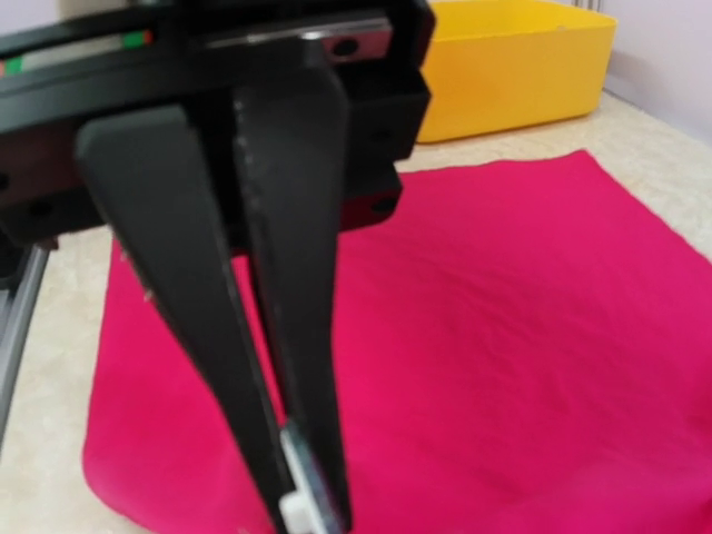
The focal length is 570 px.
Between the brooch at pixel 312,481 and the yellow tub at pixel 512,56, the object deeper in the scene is the yellow tub.
